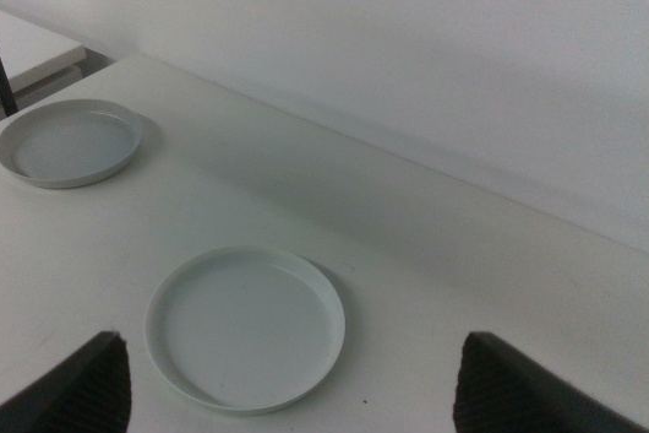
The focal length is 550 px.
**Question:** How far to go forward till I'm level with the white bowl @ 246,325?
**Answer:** I'd say 14.2 in.

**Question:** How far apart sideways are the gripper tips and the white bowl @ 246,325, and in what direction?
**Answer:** 1.0 in to the left to line up with the white bowl @ 246,325.

